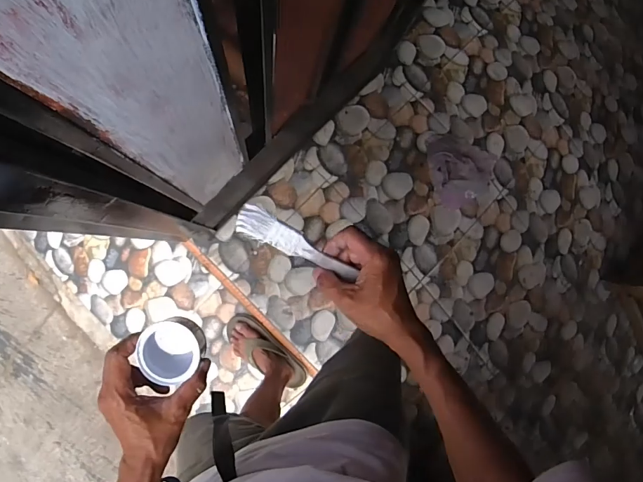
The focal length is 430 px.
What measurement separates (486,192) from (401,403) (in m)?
0.914

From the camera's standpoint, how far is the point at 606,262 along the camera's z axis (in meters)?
1.343

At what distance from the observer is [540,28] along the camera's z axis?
133.8 centimetres

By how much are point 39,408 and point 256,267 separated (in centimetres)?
95.5

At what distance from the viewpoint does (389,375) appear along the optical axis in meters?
0.569

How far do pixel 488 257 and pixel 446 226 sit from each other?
0.165 metres

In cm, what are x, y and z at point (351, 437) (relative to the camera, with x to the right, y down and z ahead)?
(4.3, 22.9, 47.7)

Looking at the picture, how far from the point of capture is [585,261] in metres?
1.327

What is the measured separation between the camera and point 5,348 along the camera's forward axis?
3.987ft

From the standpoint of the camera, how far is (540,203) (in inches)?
51.40

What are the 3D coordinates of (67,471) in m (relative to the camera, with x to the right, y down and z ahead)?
(-0.909, 0.845, 1.217)

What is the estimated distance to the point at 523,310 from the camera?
129.2cm

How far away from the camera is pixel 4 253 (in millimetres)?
1237

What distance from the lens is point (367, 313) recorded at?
1.266 feet

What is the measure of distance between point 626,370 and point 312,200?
1.416m

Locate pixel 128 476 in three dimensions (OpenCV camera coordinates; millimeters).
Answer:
(-171, 216, 324)
